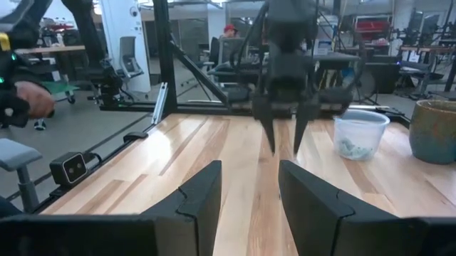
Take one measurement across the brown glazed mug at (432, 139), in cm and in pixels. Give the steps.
Actual span ≈ 13.7 cm
Edges: (432, 100), (432, 163)
Span in pixels = 163 − 100 = 63 px
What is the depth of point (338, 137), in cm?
50.6
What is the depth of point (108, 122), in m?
3.218
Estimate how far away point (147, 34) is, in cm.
394.3
